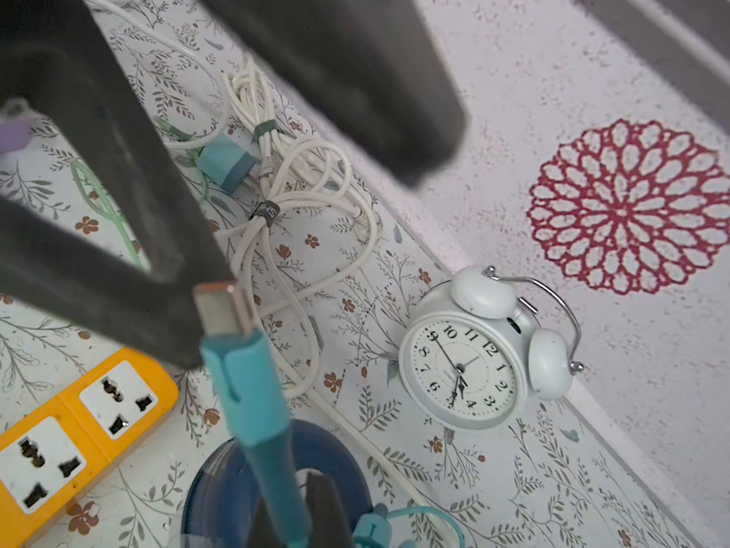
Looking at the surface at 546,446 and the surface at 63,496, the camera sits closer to the surface at 63,496.
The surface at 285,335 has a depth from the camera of 15 inches.
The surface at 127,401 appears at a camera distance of 10 inches.
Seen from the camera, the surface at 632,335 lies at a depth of 21 inches.
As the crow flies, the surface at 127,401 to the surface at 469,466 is 12 inches.
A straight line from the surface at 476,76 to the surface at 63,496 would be 20 inches long.
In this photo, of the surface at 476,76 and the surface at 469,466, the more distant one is the surface at 476,76.
